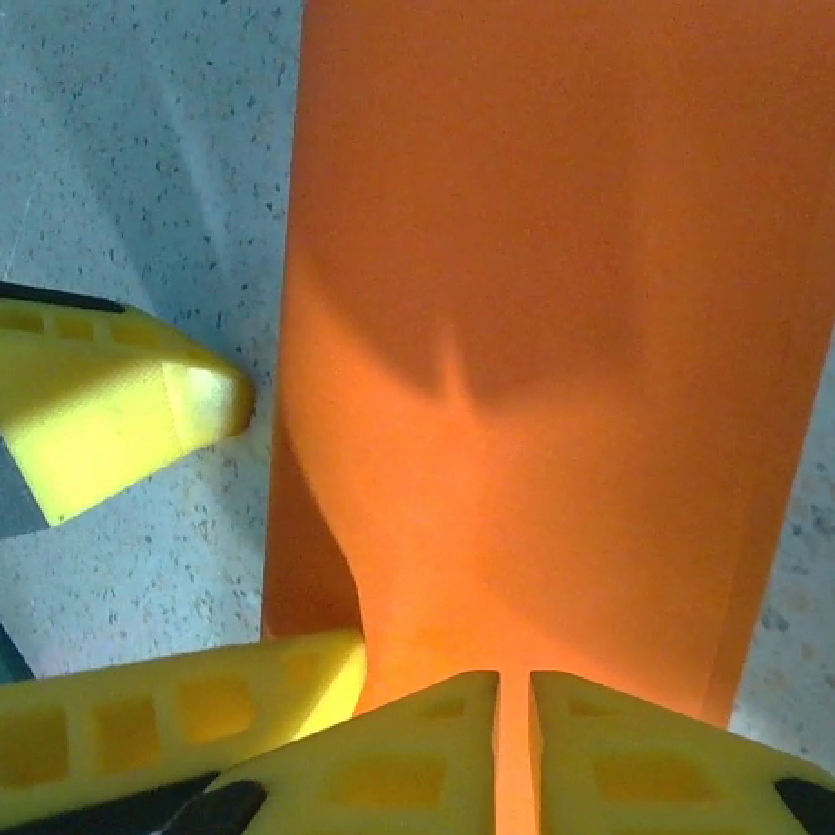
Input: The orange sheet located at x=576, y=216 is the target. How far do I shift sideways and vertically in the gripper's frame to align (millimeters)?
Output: right: 9 millimeters / up: 56 millimeters
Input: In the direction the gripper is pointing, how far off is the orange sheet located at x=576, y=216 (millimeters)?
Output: 40 millimeters
